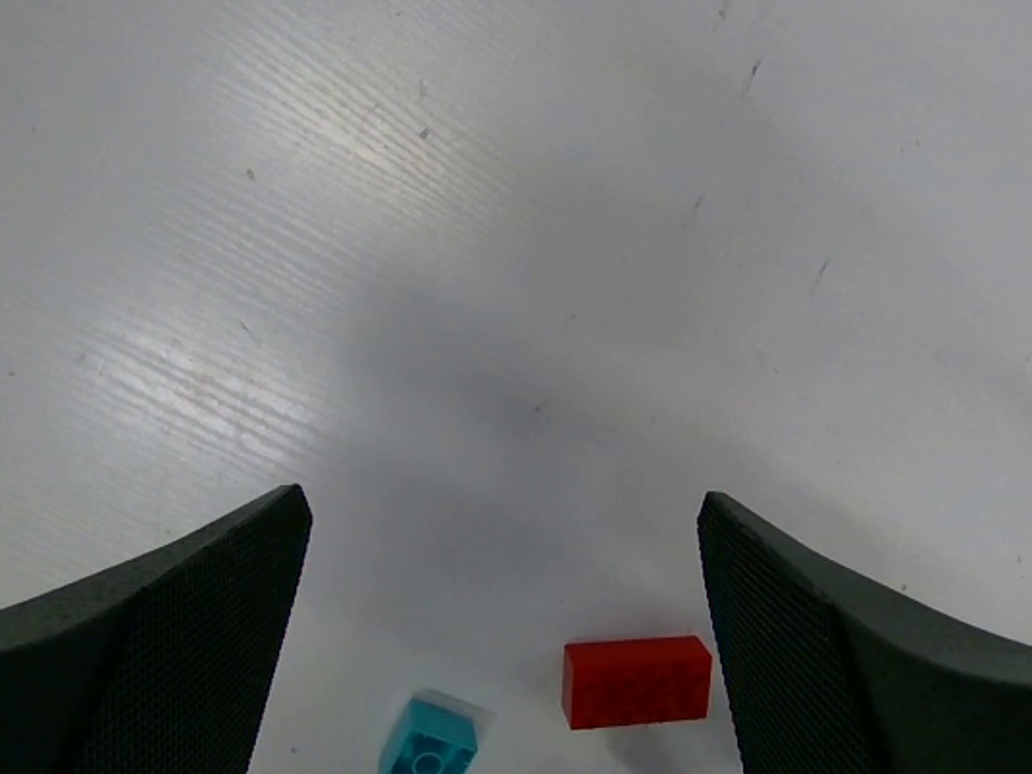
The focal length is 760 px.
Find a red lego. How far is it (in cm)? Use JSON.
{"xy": [620, 684], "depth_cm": 32.4}
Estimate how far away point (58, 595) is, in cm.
8.8
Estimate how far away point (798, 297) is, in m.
0.321
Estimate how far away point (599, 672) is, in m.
0.323
